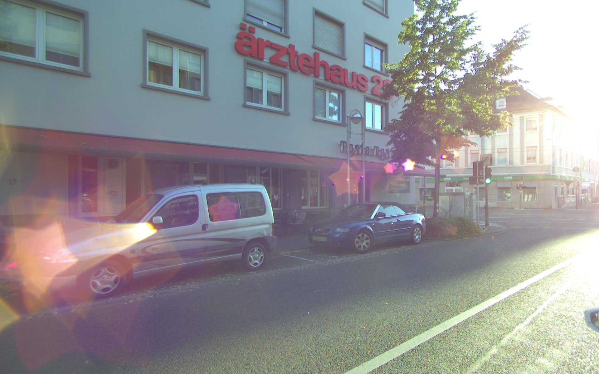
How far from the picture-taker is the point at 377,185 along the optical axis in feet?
53.3

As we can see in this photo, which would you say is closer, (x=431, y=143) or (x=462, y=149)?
(x=431, y=143)

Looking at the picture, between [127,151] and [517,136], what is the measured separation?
4247cm

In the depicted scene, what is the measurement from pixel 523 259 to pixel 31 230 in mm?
11835

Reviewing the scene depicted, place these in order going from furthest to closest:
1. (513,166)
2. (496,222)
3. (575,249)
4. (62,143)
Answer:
(513,166) > (496,222) > (575,249) > (62,143)

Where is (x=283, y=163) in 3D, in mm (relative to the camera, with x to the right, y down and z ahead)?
(-587, -824, 10066)

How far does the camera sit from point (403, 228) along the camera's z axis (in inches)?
380

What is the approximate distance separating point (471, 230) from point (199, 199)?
11083 mm

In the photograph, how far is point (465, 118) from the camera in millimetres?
11372

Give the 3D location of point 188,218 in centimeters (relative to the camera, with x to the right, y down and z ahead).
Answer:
(-203, 51, 551)

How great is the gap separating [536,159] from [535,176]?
194cm

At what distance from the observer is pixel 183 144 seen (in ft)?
30.7

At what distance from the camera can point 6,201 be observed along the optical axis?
24.1 ft

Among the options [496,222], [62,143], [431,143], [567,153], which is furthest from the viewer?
[567,153]

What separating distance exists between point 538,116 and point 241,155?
40.3 m

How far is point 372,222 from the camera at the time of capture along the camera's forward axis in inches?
342

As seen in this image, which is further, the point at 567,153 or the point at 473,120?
the point at 567,153

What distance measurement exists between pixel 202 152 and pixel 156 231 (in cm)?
396

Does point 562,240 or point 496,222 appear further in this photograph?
point 496,222

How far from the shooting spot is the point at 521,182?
3625cm

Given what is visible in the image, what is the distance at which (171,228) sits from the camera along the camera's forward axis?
17.3ft

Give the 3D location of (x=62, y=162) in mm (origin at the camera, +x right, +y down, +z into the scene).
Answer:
(-6246, -681, 8003)

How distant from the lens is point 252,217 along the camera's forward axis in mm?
6388
